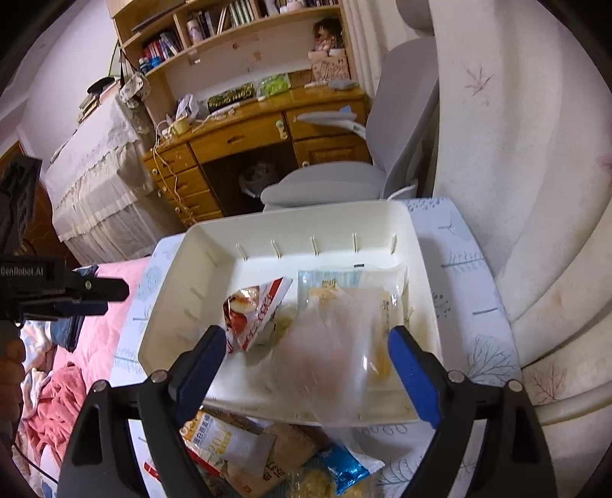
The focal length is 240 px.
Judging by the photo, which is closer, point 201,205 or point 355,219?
point 355,219

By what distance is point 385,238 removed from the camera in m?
0.32

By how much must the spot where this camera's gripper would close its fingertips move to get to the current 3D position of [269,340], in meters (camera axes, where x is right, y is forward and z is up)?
(-0.045, 0.132, -0.053)

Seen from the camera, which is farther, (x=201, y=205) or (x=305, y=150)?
(x=201, y=205)

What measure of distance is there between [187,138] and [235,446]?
1193 millimetres

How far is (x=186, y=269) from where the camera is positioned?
0.32 meters

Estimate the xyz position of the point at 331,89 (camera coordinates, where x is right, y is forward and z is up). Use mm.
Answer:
(112, 878, 821)

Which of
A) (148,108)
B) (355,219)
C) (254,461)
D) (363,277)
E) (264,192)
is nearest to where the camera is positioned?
(254,461)

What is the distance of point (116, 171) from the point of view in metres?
0.93

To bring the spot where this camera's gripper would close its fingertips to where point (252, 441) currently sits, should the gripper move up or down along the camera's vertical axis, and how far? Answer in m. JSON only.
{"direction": "down", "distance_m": 0.149}

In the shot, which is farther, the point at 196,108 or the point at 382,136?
the point at 196,108

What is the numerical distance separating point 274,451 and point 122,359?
0.33 m

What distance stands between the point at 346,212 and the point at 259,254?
16.0 centimetres

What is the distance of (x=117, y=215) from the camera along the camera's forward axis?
1155 millimetres

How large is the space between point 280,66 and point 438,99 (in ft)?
4.04

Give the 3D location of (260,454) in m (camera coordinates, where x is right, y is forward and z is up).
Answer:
(-0.049, 0.182, -0.200)

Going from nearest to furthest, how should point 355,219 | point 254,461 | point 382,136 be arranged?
point 254,461 < point 355,219 < point 382,136

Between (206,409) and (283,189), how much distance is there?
40.9 centimetres

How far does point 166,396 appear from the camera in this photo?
0.06 meters

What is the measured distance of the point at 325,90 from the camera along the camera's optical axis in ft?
2.85

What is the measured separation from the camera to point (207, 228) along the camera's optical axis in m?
0.34

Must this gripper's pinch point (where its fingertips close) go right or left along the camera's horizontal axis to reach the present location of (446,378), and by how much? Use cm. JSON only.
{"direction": "right", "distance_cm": 4.9}

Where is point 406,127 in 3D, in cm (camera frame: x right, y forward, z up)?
(20.6, 39.6, 28.2)

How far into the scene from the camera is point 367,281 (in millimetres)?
268

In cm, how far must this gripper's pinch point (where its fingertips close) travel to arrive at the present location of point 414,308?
16.4

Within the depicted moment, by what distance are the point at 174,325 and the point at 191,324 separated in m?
0.04

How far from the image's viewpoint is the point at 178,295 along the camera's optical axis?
0.30 metres
